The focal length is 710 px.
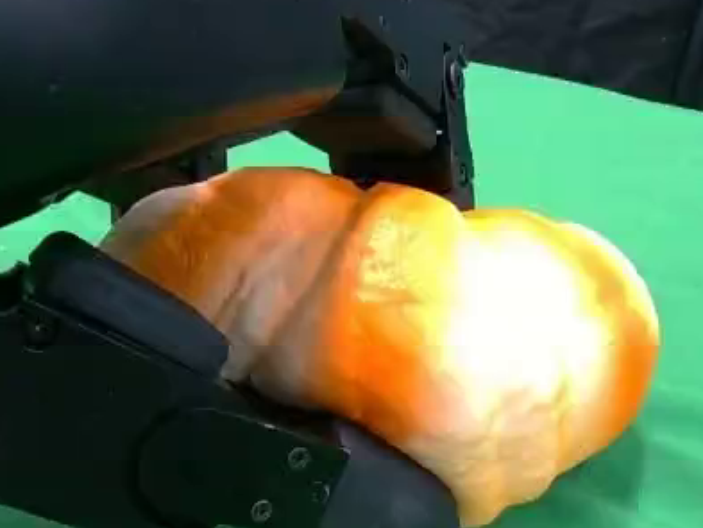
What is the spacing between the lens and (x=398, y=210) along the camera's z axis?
0.111 metres

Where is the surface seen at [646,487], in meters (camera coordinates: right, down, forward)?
(0.062, 0.047, 0.145)

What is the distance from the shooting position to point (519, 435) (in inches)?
4.35

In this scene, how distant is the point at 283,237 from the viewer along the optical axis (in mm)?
110

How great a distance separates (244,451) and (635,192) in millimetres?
264

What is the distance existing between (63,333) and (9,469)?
0.66 inches

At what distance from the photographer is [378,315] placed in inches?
4.17

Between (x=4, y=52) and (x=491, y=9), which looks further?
(x=491, y=9)

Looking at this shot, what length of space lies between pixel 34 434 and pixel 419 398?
0.052 metres

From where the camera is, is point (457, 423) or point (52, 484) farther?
point (457, 423)

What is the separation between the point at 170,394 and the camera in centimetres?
8.5

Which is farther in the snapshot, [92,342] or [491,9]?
[491,9]

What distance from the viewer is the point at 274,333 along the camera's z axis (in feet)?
0.350

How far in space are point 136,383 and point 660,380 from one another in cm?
14.3

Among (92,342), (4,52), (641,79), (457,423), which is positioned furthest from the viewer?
(641,79)

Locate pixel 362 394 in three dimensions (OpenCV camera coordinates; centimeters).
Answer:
(0.2, 2.0, 10.4)

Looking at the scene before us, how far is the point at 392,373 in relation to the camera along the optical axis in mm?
104

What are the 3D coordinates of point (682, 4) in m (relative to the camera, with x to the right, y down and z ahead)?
(0.379, -0.298, 0.808)

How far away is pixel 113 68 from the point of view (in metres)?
0.066

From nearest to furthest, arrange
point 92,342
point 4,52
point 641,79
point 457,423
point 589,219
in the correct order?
point 4,52 → point 92,342 → point 457,423 → point 589,219 → point 641,79

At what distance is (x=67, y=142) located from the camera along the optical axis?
0.213 ft

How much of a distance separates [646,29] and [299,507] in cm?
88.1
